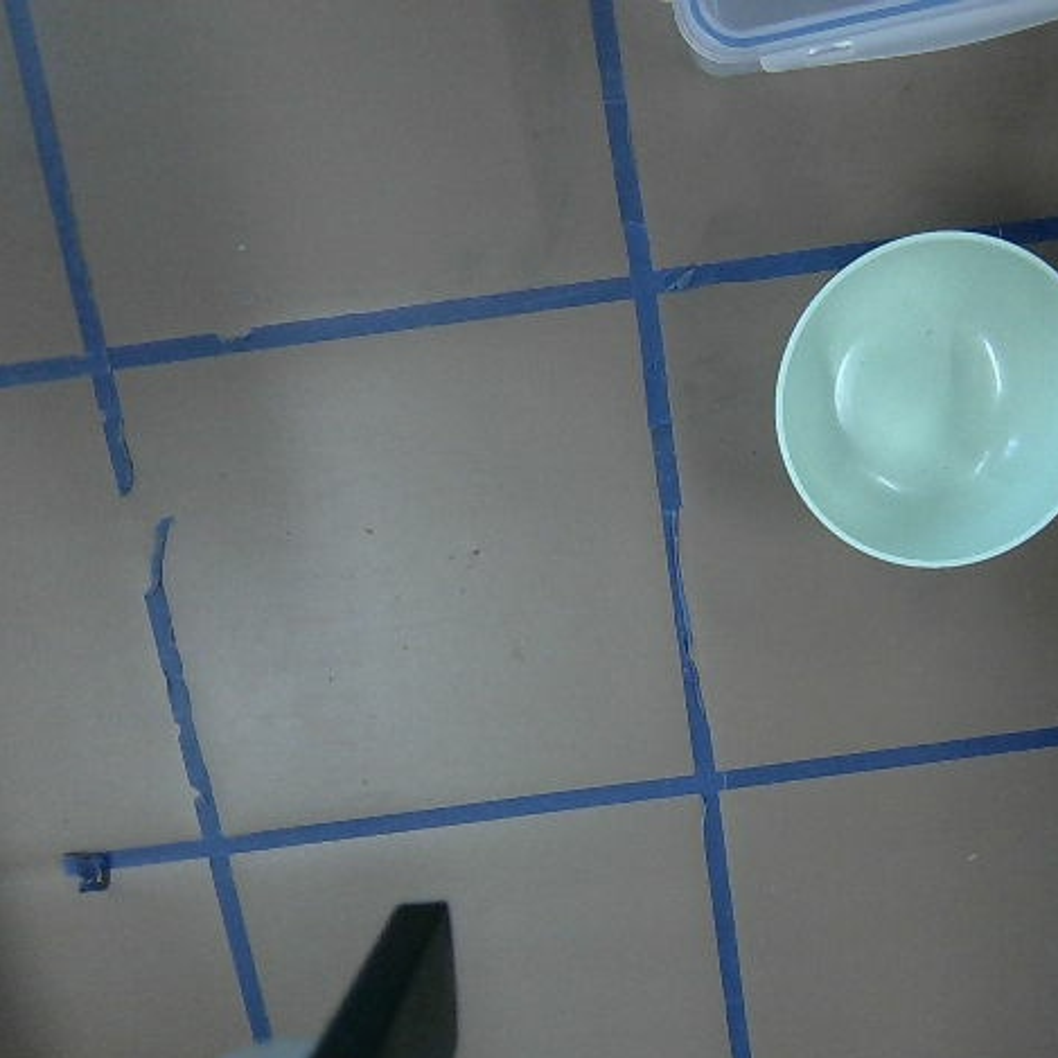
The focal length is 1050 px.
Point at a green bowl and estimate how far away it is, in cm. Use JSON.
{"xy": [941, 400], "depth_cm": 47.9}
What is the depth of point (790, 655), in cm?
50.8
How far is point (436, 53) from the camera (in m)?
0.45
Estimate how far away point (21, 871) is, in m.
0.53
